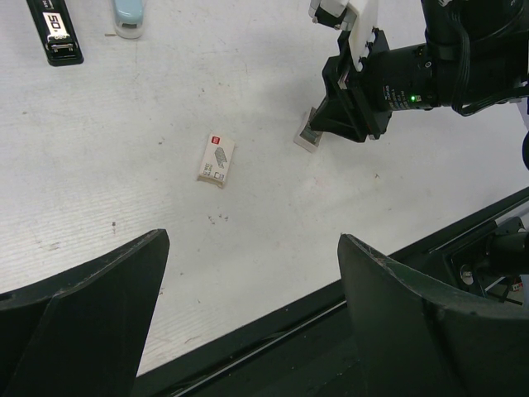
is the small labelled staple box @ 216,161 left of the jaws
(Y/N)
Y
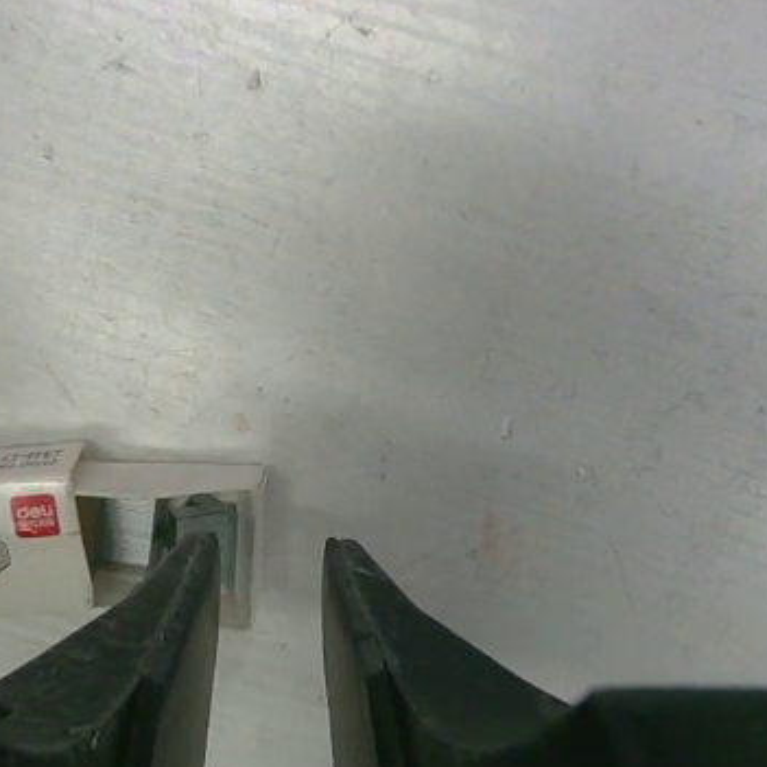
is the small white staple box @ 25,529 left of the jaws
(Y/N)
Y
